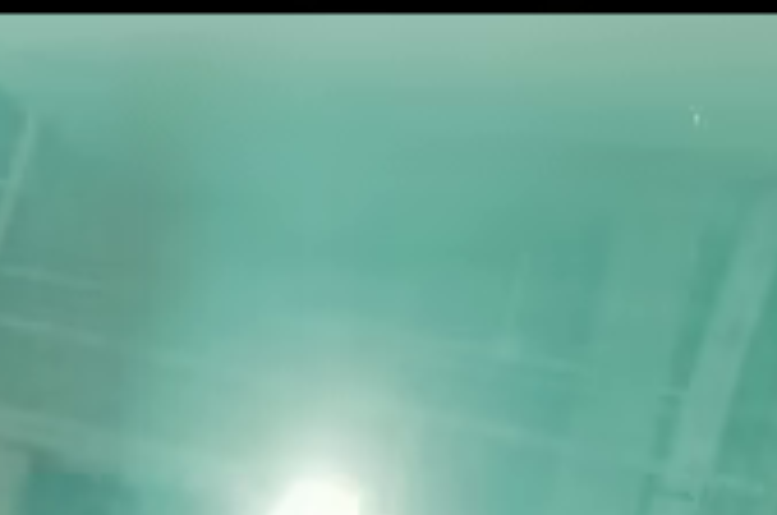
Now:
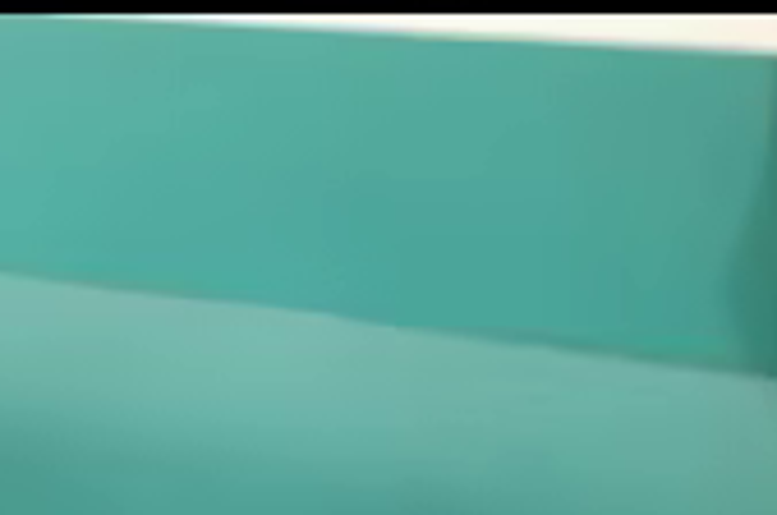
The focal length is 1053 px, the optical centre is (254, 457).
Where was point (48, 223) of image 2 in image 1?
out of view
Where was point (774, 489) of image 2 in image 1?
out of view
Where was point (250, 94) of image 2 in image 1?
out of view
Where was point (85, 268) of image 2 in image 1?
out of view
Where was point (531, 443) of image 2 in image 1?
out of view
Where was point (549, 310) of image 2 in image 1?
out of view
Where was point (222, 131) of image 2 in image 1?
out of view
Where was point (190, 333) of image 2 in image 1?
out of view
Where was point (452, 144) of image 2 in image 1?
out of view
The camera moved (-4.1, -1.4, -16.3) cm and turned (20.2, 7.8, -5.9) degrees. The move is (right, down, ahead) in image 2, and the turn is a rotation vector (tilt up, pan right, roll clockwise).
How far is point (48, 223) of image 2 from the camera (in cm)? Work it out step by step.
In image 1: out of view, so can't triangulate
Depth ≈ 82.2 cm
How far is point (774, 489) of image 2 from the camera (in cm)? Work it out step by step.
In image 1: out of view, so can't triangulate
Depth ≈ 63.0 cm
